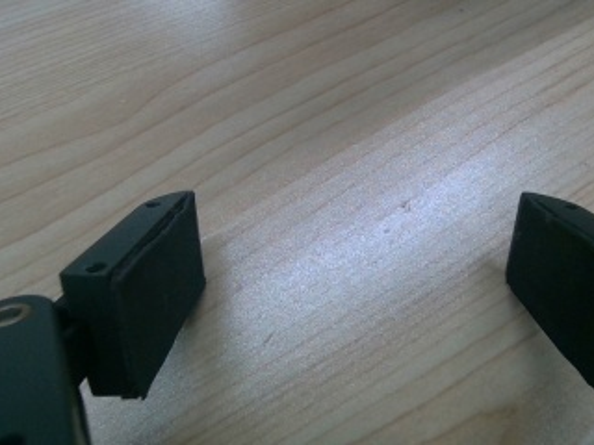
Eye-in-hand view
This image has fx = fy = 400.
Which lies at a shorter distance from the camera: point column 318, row 191 or point column 88, row 69? Use a full sentence. The nearer to the camera, of point column 318, row 191 and point column 88, row 69, is point column 318, row 191.
How far off is point column 227, row 54 from whoever took this picture? In metres, please. Use a full sentence. In camera coordinates, point column 227, row 54 has a depth of 0.137m.
i need the depth for point column 368, row 212
In metres, please. Use a full sentence. Point column 368, row 212 is at a depth of 0.109m.
Let me know the depth of point column 301, row 282. In metres, please. Use a full sentence. From the lens, point column 301, row 282 is about 0.102m away.
0.2m: is point column 288, row 93 farther than that from the camera? True or false? False.
